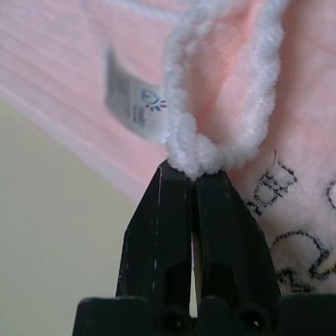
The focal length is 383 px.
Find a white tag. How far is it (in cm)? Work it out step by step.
Location: (136, 103)
Edge pixels: (118, 118), (146, 82)
Apparent size = √((146 - 118)² + (118 - 82)²) = 46 px
Physical size ≈ 2.8 cm
Distance = focal length · physical size / apparent size = 383 · 2.8 / 46 = 23.3 cm
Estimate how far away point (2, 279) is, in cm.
20.3
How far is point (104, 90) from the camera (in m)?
0.240
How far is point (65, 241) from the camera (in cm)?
20.2
